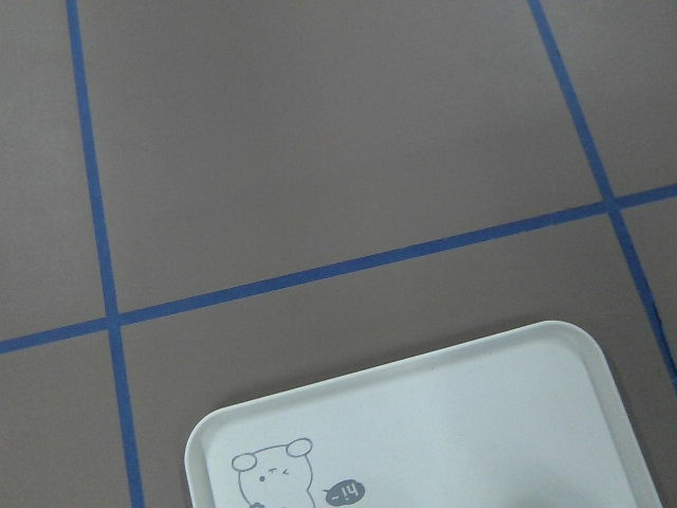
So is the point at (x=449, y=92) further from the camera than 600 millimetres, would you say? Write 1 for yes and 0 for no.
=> 0
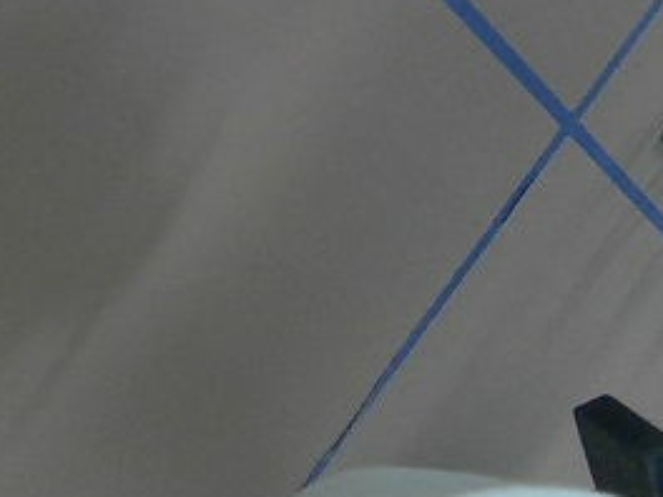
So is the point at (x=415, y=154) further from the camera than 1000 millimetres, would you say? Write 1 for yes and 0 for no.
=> 0
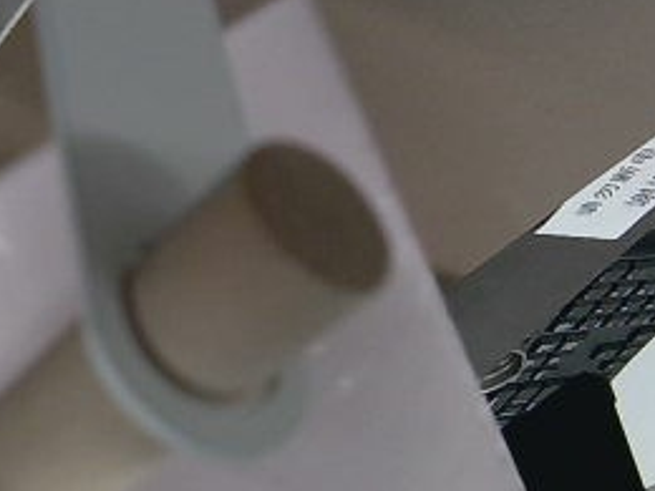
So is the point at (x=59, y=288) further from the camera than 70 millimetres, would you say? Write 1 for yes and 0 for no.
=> 1
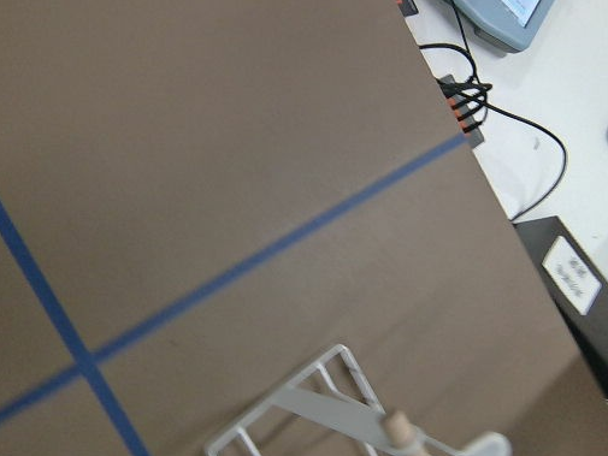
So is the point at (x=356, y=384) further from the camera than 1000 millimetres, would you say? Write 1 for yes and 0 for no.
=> 0
